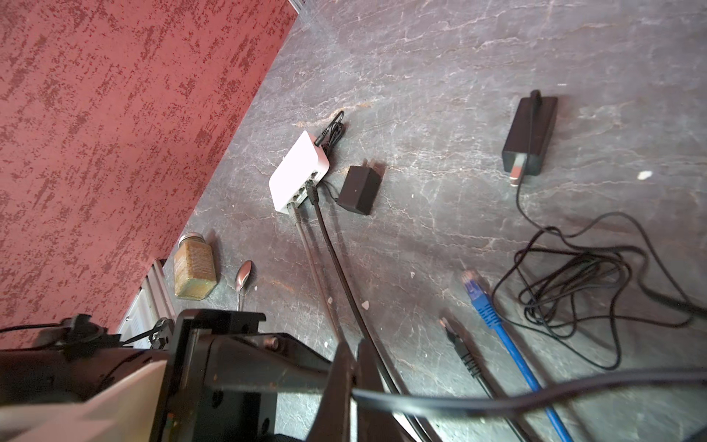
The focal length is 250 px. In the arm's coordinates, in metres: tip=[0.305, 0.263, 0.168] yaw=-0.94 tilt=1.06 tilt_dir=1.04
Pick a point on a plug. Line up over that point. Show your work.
Plug: at (524, 151)
Going straight down, the gripper lands at: (453, 350)
Error right in the image ≈ 0.086 m
Error up in the image ≈ 0.130 m
Image right, in the arm's axes = (cos(yaw), sin(yaw)) = (cos(-0.94), sin(-0.94)) = (0.590, -0.808)
Image up, in the arm's axes = (-sin(yaw), cos(yaw)) = (0.808, 0.590)
Move = error right · image right + error up · image up = 0.086 · (0.590, -0.808) + 0.130 · (0.808, 0.590) = (0.156, 0.007) m
New position = tip + move = (0.305, 0.263) + (0.156, 0.007) = (0.461, 0.270) m
Distance to move = √(0.156² + 0.007²) = 0.156 m
Already lined up (within 0.02 m)? 0.156 ≥ 0.02, so no
